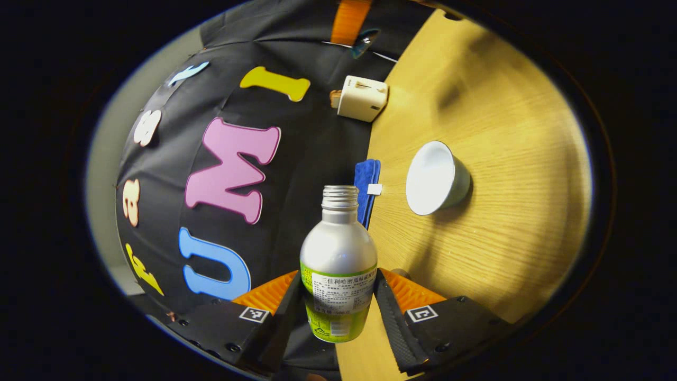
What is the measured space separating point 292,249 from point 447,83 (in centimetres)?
61.7

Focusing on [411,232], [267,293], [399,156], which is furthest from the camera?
[399,156]

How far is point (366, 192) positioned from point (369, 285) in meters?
0.369

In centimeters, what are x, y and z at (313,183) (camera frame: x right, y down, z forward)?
(-8.1, -3.6, 53.2)

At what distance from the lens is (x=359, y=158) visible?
22.85 inches

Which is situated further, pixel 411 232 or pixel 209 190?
pixel 209 190

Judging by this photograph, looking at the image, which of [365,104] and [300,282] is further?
[365,104]

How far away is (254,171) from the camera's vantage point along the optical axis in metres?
0.466

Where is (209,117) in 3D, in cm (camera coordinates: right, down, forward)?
(-47.4, -31.5, 42.0)

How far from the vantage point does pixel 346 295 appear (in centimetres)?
9.9

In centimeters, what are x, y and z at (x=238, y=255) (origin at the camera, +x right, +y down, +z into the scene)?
(-32.5, 23.0, 44.5)

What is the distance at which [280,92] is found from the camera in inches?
19.54

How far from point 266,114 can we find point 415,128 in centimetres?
47.4

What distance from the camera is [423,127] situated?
0.251 m

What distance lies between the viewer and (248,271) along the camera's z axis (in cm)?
45.1

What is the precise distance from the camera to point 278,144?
0.496 metres

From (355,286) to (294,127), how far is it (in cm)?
54.7

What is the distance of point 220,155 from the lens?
43.3cm

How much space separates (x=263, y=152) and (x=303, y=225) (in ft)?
0.955

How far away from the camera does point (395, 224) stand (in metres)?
0.299

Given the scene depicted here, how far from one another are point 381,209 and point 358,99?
0.386 metres

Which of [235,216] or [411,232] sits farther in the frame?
[235,216]

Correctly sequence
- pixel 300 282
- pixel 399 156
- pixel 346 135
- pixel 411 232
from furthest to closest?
pixel 346 135
pixel 399 156
pixel 411 232
pixel 300 282
